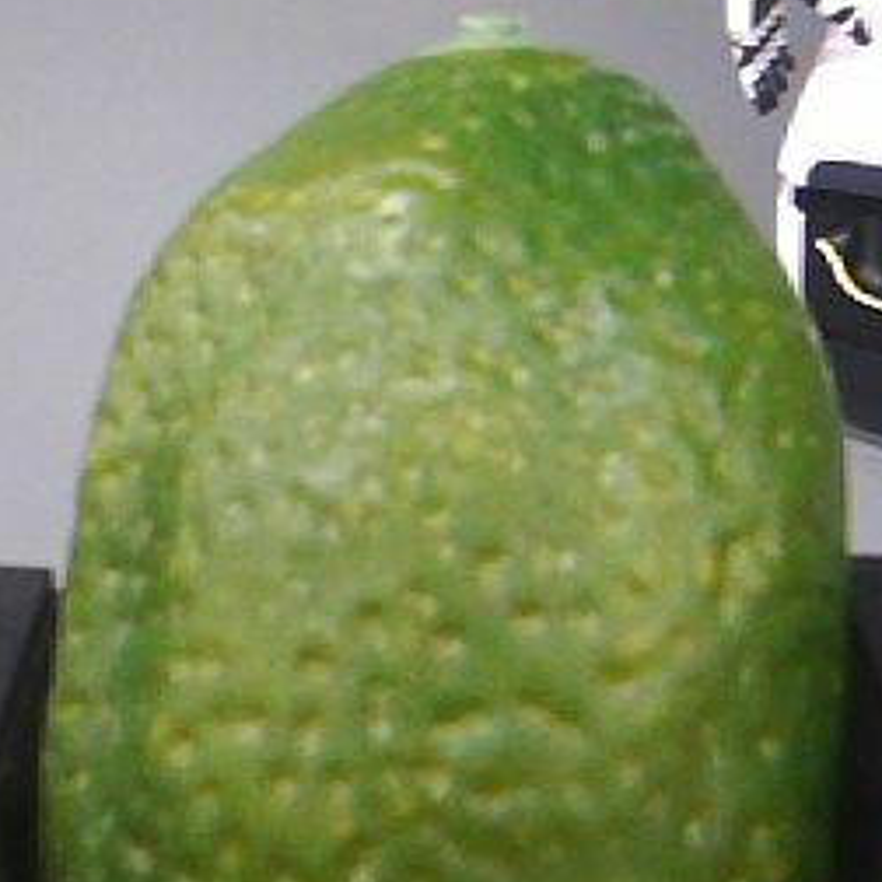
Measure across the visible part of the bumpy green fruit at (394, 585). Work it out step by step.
Actual span ≈ 4.9 cm
Opposite edges: (70, 575), (840, 599)
Span in the image = sqrt((840 - 70)^2 + (599 - 575)^2) = 770 px
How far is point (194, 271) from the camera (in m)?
0.114
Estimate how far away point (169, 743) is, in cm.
10.1
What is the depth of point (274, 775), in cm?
9.8
